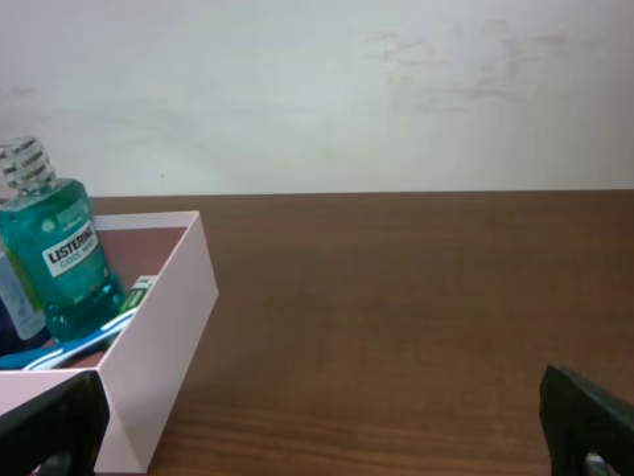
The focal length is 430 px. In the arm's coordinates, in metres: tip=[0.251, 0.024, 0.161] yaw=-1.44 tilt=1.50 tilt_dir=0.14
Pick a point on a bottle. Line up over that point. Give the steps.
Bottle: at (44, 218)
Going straight down, the gripper lands: below the picture
Error right in the picture ≈ -0.212 m
Error up in the picture ≈ 0.227 m
Picture right, in the arm's axes = (cos(yaw), sin(yaw)) = (cos(-1.44), sin(-1.44)) = (0.130, -0.991)
Picture up, in the arm's axes = (-sin(yaw), cos(yaw)) = (0.991, 0.130)
Move = error right × picture right + error up × picture up = -0.212 × (0.130, -0.991) + 0.227 × (0.991, 0.130) = (0.197, 0.240) m
New position = tip + move = (0.251, 0.024) + (0.197, 0.240) = (0.448, 0.264) m
Distance to move = √(0.197² + 0.240²) = 0.310 m
Lined up to begin with (within 0.02 m)? 0.310 ≥ 0.02, so no
